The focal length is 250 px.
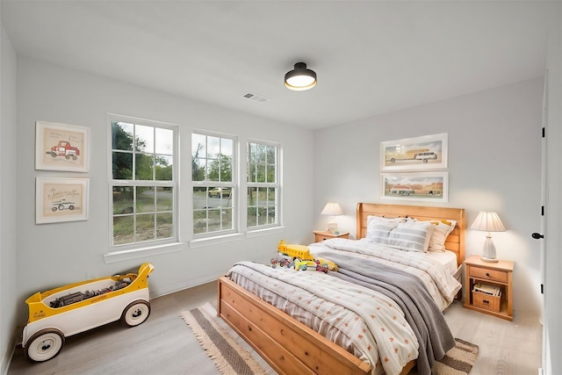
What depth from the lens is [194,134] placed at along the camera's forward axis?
359 cm

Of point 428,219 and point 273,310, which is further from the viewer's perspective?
point 428,219

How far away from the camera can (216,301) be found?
9.95ft

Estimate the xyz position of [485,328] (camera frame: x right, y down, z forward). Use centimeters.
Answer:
(202, 140, 247)

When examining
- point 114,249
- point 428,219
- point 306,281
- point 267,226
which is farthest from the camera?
point 267,226

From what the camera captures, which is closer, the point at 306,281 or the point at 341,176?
the point at 306,281

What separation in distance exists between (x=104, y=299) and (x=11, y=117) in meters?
1.77

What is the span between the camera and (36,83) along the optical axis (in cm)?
237

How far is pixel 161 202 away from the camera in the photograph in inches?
129

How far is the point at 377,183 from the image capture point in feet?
13.3

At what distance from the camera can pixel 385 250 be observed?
2996mm

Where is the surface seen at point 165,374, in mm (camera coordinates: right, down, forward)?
(-871, 1411, 1887)

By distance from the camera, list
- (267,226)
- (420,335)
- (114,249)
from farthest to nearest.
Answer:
(267,226) → (114,249) → (420,335)

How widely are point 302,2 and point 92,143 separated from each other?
8.24 ft

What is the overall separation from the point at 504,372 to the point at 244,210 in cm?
331

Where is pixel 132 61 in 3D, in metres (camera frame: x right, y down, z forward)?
(-1.43, -1.22, 2.40)

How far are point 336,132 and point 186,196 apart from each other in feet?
9.55

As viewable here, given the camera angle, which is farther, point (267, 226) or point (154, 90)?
point (267, 226)

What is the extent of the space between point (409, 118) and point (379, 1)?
2.46 m

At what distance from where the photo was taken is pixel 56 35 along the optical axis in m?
2.01

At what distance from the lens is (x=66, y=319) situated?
2160mm

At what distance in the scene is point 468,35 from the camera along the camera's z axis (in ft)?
6.46

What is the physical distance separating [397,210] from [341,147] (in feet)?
4.96
